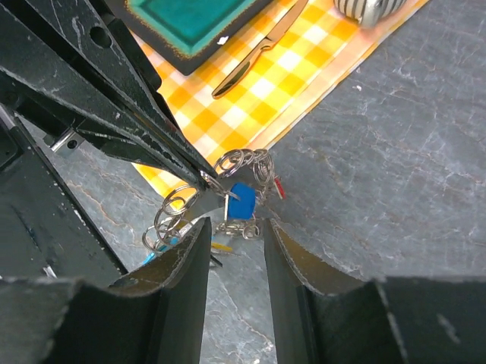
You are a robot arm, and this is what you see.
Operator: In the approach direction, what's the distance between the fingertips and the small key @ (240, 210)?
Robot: 0.8in.
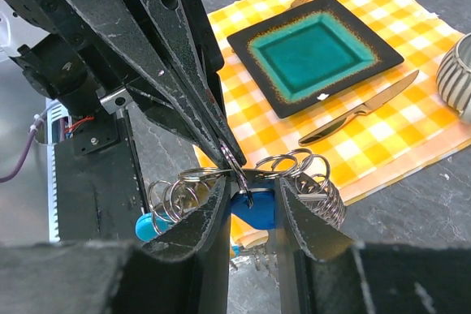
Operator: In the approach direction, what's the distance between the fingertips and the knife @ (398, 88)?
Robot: 10.6in.
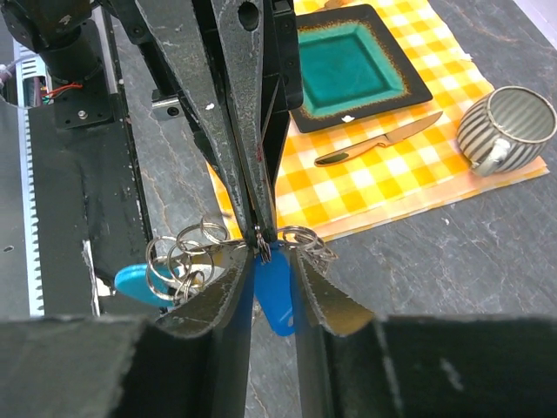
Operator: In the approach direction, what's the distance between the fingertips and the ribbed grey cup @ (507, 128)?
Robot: 10.8in.
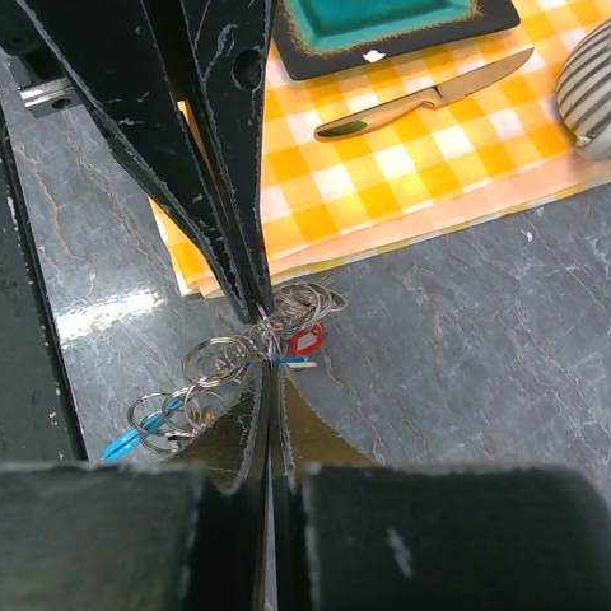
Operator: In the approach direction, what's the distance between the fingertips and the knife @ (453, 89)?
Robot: 12.3in.
